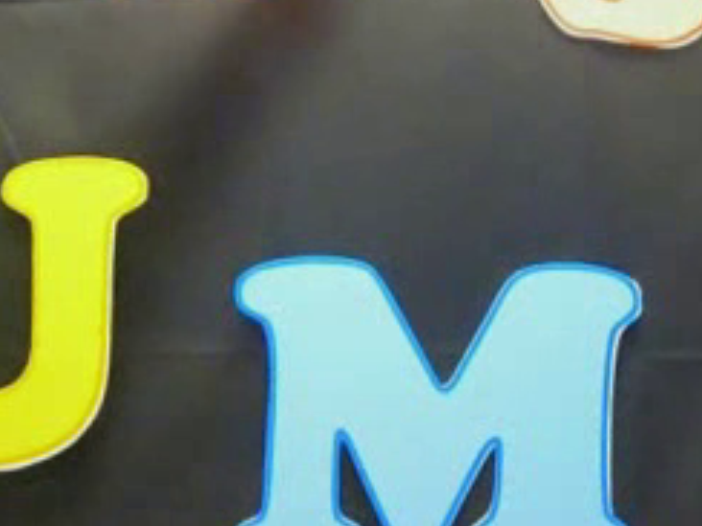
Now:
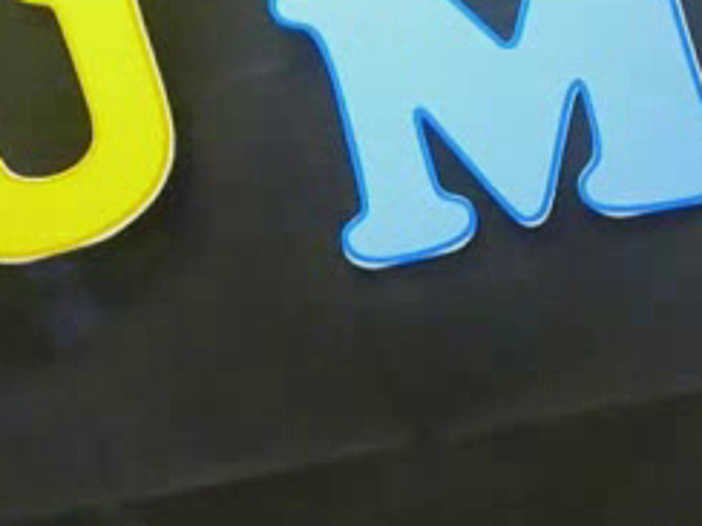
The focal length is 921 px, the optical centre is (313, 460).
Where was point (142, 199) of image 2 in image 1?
[54, 444]
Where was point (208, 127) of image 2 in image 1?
[139, 389]
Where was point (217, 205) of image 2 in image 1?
[124, 466]
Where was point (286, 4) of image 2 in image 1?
[251, 290]
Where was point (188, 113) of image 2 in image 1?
[125, 371]
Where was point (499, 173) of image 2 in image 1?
[397, 510]
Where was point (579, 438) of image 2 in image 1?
out of view
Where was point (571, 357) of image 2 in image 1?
out of view
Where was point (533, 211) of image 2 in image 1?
out of view
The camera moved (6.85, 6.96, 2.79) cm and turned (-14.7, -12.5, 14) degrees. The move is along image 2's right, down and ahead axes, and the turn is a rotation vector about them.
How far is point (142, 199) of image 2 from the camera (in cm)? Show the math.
Match in image 1: (54, 444)
Lens distortion: too large to triangulate
Depth ≈ 74.4 cm
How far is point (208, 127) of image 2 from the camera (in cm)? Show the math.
Match in image 1: (139, 389)
Lens distortion: too large to triangulate
Depth ≈ 71.9 cm
